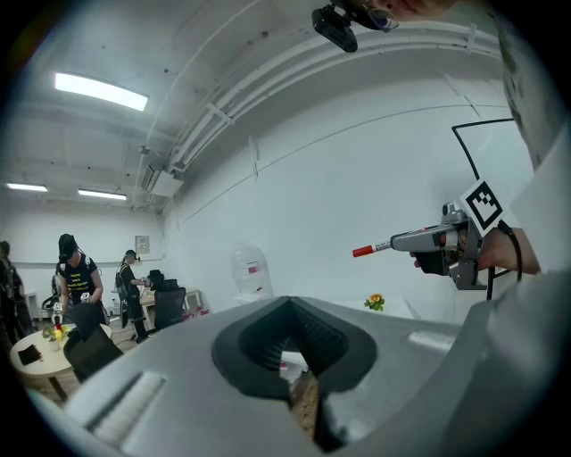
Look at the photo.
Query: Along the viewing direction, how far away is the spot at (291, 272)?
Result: Roughly 1.2m
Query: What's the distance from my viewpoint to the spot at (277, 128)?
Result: Roughly 1.3m
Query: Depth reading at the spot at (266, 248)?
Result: Roughly 1.3m
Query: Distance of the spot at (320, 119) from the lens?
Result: Roughly 1.1m
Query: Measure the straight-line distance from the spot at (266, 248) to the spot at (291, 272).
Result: Roughly 0.3m
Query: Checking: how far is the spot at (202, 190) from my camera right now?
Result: Roughly 2.0m
